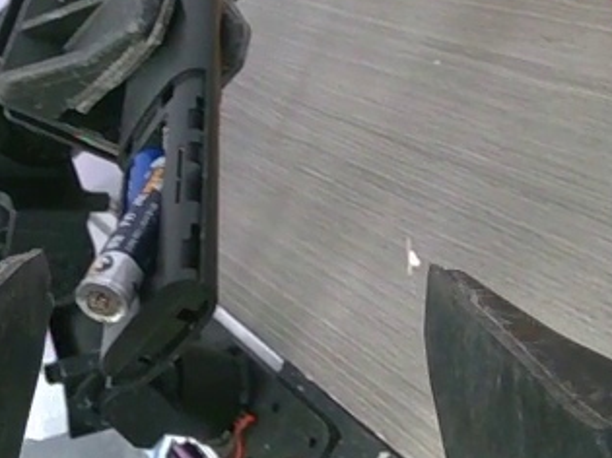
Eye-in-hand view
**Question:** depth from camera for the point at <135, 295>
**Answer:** Along the camera's viewing axis, the point at <135, 295> is 158 mm out.

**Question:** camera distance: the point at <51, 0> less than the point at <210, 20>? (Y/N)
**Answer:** N

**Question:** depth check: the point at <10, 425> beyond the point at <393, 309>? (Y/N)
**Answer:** N

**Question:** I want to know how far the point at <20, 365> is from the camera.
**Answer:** The point at <20, 365> appears at a camera distance of 130 mm.

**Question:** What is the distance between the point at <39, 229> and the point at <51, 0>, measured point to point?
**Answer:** Going straight from the point at <39, 229> to the point at <51, 0> covers 139 mm.

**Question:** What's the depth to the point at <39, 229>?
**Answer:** Along the camera's viewing axis, the point at <39, 229> is 373 mm out.

